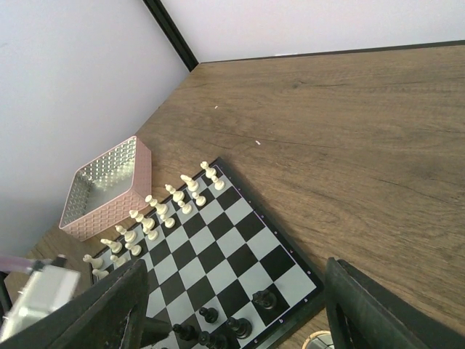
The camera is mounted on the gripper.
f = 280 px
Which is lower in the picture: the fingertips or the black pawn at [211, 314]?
the black pawn at [211, 314]

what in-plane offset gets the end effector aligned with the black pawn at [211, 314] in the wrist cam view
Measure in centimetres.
left by 2.5 cm, then down by 19.7 cm

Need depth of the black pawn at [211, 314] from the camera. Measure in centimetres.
approx. 30.8 cm

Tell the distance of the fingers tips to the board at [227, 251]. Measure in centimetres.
approx. 26.9 cm

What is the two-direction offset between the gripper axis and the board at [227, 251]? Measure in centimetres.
left by 1.0 cm, then down by 16.7 cm

